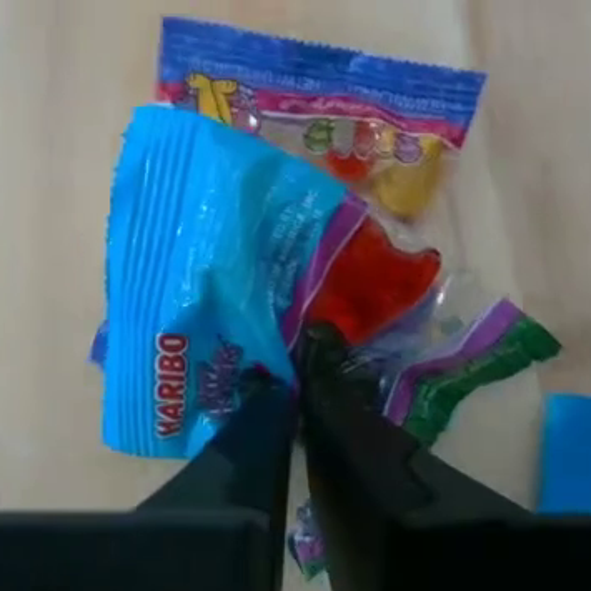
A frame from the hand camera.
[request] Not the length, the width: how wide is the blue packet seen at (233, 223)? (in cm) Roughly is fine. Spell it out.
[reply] four centimetres
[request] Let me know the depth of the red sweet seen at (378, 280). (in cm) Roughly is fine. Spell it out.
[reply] ten centimetres
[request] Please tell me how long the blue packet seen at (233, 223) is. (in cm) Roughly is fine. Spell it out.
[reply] seven centimetres
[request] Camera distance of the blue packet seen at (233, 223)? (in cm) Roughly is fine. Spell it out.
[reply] nine centimetres
